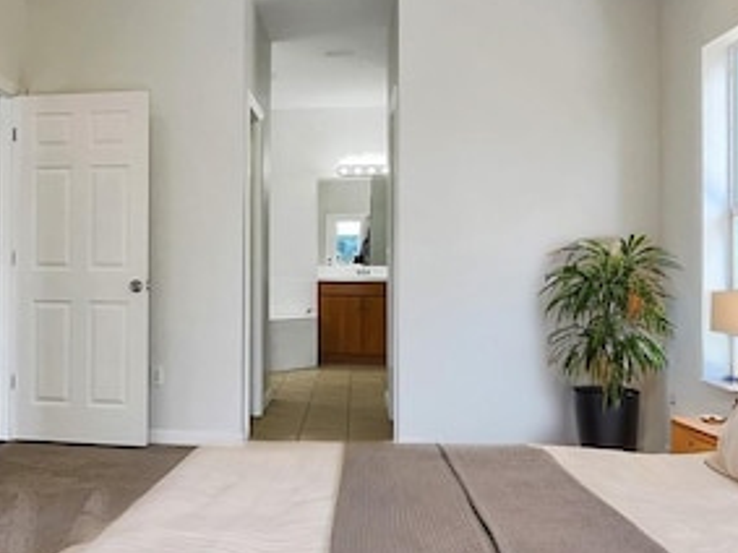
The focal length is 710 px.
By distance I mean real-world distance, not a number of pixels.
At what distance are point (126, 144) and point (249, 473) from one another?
2751 mm

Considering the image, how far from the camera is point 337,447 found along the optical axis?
238 cm

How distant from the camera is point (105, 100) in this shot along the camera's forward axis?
13.5 feet

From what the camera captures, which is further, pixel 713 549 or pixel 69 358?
pixel 69 358

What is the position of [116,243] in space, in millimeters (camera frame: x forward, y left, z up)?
(4131, 1553, 198)

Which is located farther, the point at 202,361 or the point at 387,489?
the point at 202,361

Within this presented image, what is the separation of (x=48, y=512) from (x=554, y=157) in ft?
10.6

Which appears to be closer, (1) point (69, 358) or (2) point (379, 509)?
(2) point (379, 509)

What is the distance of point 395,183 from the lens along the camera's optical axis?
4316mm

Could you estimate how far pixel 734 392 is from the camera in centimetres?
354

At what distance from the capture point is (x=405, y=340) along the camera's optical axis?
4.19 metres

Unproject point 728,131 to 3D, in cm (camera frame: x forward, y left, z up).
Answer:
(381, -169, 71)

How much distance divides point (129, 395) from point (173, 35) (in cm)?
223

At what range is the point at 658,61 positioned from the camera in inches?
168

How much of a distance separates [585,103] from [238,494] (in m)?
3.27

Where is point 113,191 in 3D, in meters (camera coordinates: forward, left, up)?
(4.12, 1.57, 0.52)

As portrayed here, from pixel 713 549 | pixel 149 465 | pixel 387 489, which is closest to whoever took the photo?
pixel 713 549

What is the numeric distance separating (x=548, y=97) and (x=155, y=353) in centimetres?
277

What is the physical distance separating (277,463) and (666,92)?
3.19 meters

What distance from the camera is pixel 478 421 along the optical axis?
4.24 m

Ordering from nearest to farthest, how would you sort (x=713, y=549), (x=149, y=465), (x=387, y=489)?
(x=713, y=549)
(x=387, y=489)
(x=149, y=465)

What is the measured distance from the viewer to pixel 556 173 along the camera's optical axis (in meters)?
4.26

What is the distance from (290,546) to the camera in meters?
1.47
